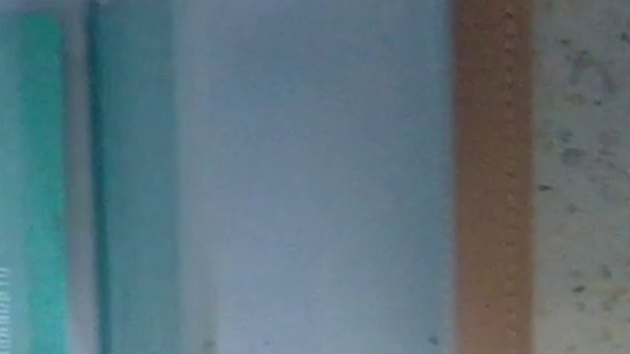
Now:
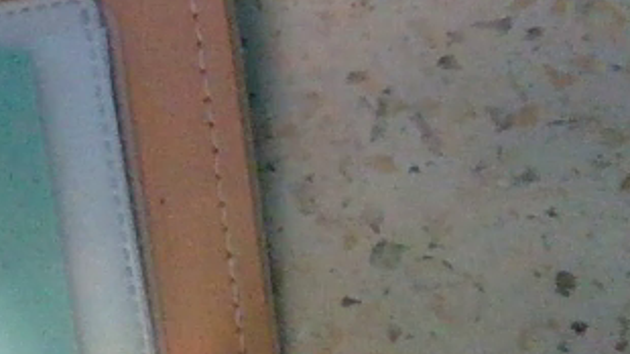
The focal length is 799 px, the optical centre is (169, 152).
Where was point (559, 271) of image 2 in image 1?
out of view
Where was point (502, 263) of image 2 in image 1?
out of view
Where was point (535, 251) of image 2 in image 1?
out of view
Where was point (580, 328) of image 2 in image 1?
out of view
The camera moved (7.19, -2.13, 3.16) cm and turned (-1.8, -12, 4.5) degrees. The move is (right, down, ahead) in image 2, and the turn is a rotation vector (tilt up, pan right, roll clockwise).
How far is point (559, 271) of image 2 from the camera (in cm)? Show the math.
Match in image 1: out of view, so can't triangulate
Depth by eye ≈ 8.1 cm
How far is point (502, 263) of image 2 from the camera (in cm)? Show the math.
Match in image 1: out of view, so can't triangulate
Depth by eye ≈ 8.3 cm
